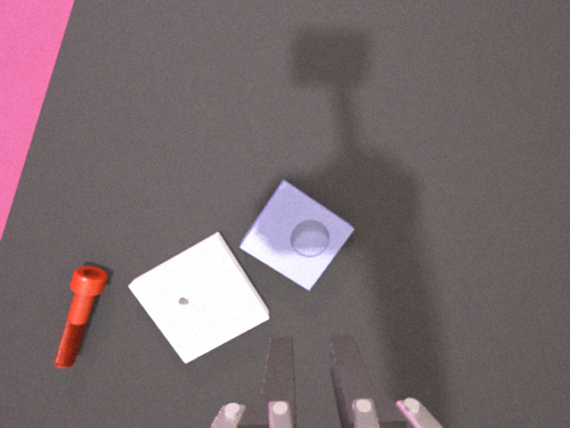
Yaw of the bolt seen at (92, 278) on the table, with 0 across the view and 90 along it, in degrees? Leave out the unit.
68
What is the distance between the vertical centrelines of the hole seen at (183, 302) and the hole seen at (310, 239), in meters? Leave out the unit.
0.12
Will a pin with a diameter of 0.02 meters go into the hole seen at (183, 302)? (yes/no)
No
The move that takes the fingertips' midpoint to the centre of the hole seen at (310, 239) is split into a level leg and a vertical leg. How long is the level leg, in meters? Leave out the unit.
0.02
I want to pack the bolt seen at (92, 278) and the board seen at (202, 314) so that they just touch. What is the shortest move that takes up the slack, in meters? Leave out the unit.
0.02
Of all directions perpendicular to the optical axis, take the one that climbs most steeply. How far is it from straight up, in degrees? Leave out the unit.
76
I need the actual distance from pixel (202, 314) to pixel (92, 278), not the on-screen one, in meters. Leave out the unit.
0.09
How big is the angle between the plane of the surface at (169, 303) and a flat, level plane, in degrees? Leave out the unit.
0
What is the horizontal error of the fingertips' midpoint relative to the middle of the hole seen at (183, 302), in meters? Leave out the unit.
0.10
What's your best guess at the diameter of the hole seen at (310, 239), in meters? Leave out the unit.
0.03
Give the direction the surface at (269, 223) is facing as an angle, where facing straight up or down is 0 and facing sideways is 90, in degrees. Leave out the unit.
0
